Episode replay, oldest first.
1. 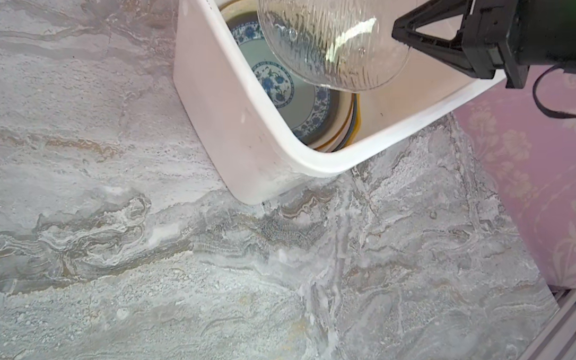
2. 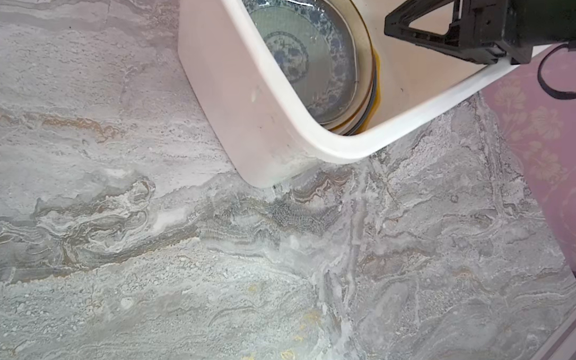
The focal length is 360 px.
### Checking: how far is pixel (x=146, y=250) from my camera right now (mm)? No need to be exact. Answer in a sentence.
That's 331 millimeters.

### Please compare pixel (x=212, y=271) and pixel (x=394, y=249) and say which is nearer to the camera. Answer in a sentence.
Pixel (x=212, y=271) is closer to the camera.

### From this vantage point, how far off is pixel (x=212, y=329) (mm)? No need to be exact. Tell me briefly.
Maybe 335 millimeters.

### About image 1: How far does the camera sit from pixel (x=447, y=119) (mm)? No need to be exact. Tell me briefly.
Maybe 607 millimeters.

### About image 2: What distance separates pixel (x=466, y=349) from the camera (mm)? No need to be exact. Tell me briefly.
About 445 millimeters from the camera.

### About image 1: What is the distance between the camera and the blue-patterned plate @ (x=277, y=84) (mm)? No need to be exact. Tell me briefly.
Estimated at 411 millimeters.

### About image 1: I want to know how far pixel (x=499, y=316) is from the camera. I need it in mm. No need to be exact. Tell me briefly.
Around 521 millimeters.

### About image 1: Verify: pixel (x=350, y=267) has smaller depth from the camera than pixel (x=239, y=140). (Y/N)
N

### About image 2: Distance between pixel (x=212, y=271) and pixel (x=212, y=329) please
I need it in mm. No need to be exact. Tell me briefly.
Just about 52 millimeters.

